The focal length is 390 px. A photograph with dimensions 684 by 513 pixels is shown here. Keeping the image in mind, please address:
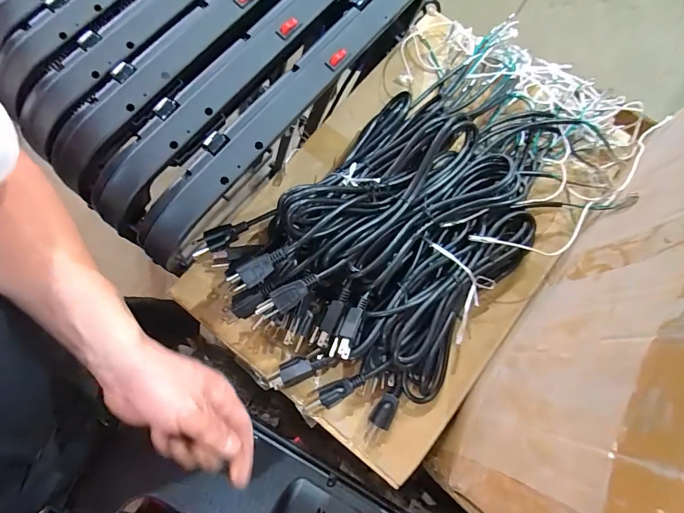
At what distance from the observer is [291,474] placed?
42.1 centimetres

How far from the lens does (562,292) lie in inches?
16.65

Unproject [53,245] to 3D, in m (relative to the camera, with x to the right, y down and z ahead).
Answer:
(-0.259, -0.009, 0.333)

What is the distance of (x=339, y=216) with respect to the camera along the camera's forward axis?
40.5 centimetres

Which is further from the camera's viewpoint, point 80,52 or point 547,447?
point 80,52

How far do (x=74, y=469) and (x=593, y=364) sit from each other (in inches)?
23.72

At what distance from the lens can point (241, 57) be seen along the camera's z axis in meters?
0.420

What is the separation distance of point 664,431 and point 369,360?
0.254 meters

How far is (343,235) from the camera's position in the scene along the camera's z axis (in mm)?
410

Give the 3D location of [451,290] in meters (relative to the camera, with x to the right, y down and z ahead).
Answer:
(0.119, 0.037, 0.431)

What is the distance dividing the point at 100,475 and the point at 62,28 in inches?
19.77

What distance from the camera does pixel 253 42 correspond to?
422mm

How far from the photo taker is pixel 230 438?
35.3 cm

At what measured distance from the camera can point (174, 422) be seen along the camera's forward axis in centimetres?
32.7

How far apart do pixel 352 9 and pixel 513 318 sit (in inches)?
15.75

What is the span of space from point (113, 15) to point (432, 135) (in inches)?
15.19

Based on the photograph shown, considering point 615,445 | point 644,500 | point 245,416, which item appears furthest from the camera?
point 245,416

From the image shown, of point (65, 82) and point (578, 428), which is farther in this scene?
point (65, 82)

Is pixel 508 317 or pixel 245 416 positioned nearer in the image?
pixel 245 416

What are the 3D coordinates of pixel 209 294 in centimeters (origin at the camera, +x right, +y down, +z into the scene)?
(-15.6, 4.5, 44.7)

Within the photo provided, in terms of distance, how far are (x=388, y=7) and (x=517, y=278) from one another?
1.135 feet

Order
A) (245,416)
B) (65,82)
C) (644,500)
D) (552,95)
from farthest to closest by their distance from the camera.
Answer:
(552,95)
(65,82)
(245,416)
(644,500)

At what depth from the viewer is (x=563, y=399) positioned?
0.300 meters
